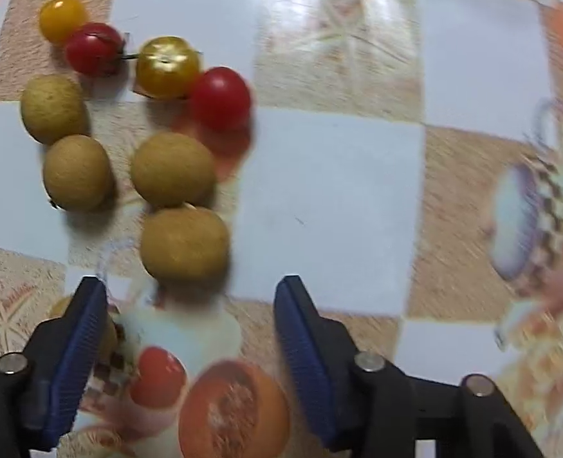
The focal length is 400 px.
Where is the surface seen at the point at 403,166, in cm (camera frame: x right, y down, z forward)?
(4.3, -2.0, 13.3)

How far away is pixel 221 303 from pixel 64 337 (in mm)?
63

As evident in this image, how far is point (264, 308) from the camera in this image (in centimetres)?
13.6

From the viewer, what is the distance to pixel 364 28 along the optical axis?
0.13 m

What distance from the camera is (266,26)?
13.5 centimetres

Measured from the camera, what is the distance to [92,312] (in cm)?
9.7

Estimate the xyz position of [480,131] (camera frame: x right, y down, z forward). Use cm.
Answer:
(7.6, -3.3, 13.2)

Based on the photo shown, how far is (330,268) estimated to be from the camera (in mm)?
134

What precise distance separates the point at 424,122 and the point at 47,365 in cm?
13.6

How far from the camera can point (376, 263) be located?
0.13m

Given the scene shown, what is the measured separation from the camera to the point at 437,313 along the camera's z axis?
0.436ft

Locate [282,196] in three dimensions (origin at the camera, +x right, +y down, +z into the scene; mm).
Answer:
(0, -11, 135)

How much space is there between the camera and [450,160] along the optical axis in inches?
5.21

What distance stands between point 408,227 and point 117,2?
0.15 meters

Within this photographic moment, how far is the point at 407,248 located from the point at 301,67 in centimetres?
7.3

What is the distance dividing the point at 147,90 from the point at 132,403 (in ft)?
0.39

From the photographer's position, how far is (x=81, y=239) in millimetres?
139

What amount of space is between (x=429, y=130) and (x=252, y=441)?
130mm
